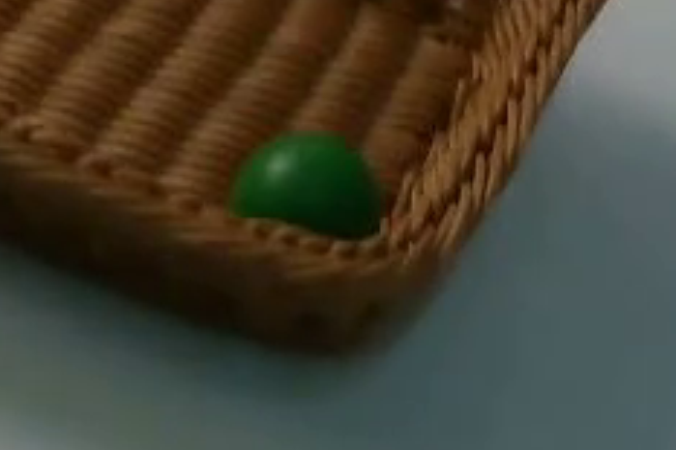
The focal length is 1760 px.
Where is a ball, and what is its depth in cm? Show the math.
Location: (308, 184)
Edges: (241, 165), (385, 199)
Apparent size = √((385 − 241)² + (199 − 165)²) = 148 px
True size ≈ 4.2 cm
Distance = focal length × true size ÷ apparent size = 1760 × 4.2 ÷ 148 = 49.9 cm
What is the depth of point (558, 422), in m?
0.493
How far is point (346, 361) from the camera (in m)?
0.502
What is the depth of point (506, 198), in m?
0.544
